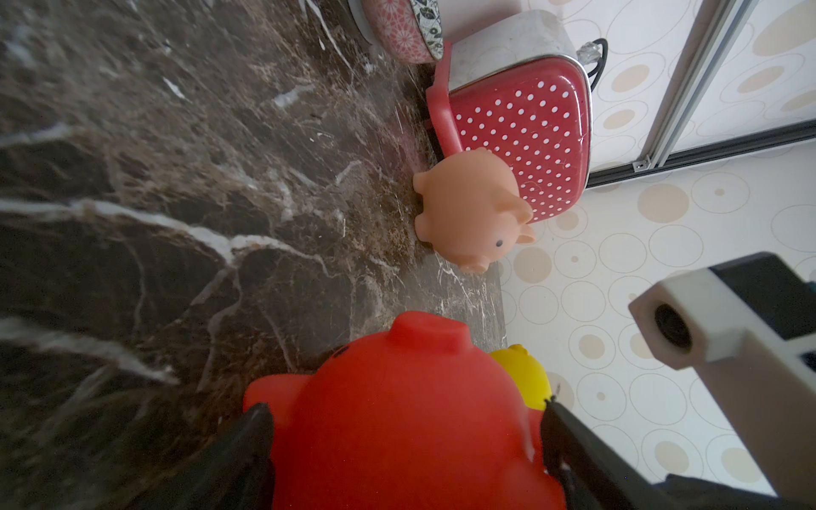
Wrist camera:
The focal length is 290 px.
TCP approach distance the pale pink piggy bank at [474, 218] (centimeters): 19
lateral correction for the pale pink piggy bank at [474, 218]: right
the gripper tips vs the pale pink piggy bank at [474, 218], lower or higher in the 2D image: lower
